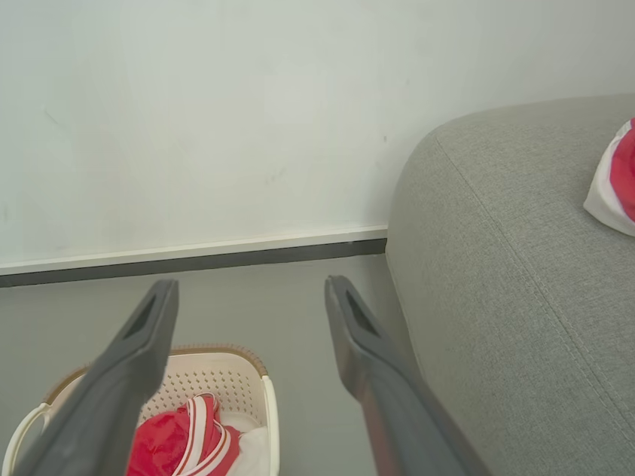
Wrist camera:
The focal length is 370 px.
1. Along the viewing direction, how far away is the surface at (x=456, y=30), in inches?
Somewhere near 22.8in.
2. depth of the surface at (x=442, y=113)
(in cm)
About 64.7cm from the camera.
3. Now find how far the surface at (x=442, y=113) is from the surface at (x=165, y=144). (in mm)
Best guess: 466mm.
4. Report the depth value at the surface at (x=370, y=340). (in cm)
I'd estimate 9.0cm.
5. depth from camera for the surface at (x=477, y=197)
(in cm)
40.1cm.
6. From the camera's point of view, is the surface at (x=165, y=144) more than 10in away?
yes
